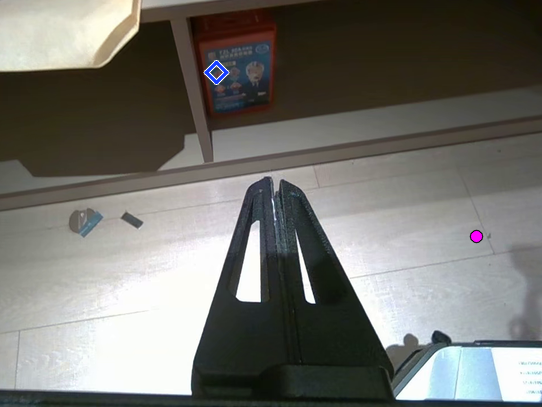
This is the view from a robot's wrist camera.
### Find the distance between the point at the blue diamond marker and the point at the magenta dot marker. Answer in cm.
60.6 cm

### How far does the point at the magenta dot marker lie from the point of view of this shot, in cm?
77.2 cm

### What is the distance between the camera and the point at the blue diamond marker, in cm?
63.9 cm

